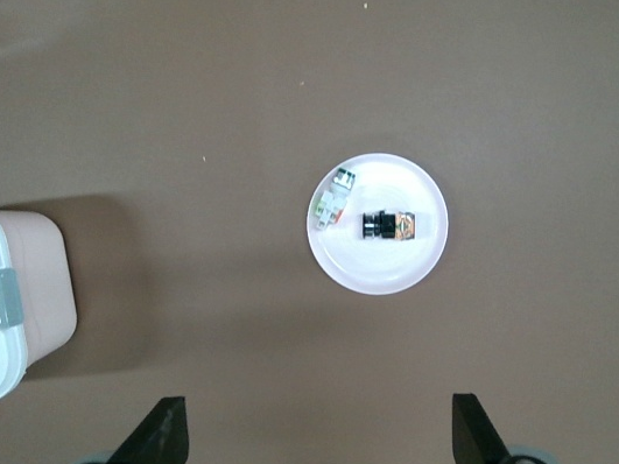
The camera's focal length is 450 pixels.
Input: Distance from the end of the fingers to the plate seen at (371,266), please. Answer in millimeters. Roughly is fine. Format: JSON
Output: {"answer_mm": 449}
